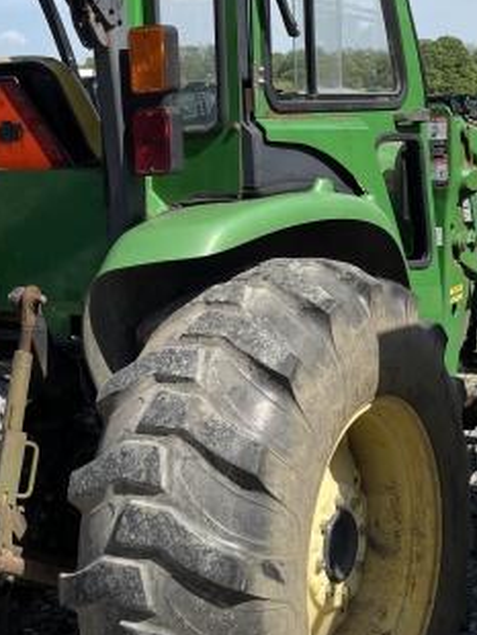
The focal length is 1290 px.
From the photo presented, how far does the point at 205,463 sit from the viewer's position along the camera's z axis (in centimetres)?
262

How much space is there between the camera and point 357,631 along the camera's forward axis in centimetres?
350

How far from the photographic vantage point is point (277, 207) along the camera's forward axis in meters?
3.10

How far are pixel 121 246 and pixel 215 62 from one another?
2.28ft

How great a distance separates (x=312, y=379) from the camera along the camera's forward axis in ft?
9.23

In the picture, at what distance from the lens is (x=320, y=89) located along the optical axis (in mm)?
3839

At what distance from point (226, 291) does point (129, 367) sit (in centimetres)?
29

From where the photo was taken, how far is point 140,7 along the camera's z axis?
327cm

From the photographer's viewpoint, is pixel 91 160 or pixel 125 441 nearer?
pixel 125 441

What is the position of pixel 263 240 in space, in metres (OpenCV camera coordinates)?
(0.06, -0.20, 3.39)

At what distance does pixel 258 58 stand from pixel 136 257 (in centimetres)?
82

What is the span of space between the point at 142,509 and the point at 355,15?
6.89 ft

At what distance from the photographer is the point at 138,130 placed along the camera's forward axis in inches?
117

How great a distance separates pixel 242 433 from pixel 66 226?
98cm

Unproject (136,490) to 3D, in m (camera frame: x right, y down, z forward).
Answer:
(-0.20, 0.34, 2.58)

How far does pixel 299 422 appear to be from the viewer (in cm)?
277

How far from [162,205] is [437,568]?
3.94 ft

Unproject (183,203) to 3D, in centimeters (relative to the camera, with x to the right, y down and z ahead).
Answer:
(-14, -30, 333)

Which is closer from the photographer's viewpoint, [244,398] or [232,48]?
[244,398]

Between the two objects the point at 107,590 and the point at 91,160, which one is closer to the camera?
the point at 107,590

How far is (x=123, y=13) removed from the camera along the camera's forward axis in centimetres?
293
